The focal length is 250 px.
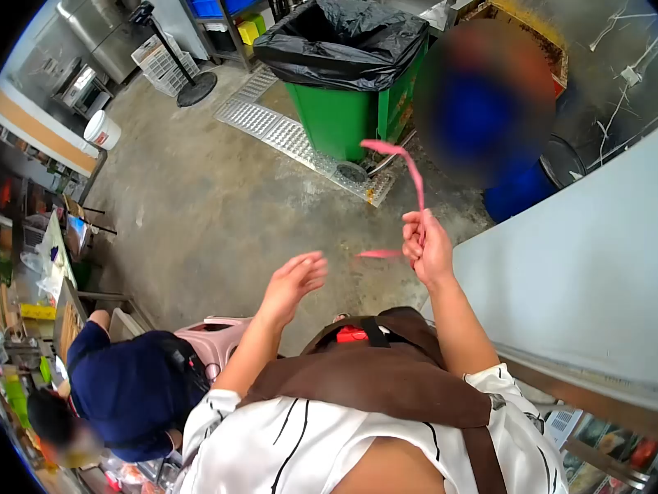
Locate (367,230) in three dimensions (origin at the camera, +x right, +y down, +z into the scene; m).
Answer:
(0.217, -0.097, 1.433)

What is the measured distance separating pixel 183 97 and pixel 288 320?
2394 mm

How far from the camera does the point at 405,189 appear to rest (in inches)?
59.11

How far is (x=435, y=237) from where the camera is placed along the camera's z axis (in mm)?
363

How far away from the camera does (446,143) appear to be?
1347mm

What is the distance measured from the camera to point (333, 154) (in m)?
1.453

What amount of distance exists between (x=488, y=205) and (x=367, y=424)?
1.597 m

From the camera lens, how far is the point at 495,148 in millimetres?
1146

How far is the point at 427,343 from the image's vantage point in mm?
522

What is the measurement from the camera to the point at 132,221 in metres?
1.557

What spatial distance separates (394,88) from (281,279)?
971 millimetres

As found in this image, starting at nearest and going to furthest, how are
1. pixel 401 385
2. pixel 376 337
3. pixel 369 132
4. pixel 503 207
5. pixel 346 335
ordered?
pixel 401 385, pixel 376 337, pixel 346 335, pixel 369 132, pixel 503 207

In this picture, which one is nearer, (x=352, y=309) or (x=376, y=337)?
(x=376, y=337)

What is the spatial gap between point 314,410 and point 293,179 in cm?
143.6

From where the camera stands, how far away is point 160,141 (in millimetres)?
1700

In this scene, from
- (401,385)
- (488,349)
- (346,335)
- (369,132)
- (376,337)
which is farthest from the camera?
(369,132)

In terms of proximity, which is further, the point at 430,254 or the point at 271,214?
the point at 271,214

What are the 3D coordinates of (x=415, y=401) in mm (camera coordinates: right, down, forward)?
(79, 146, 197)

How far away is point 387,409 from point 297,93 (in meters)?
1.149

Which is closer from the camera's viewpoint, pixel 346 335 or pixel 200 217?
pixel 346 335

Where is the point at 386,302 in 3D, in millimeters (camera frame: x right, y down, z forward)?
(320, 307, 1365)

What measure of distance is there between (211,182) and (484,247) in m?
1.597

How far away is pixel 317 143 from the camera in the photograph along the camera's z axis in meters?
1.424
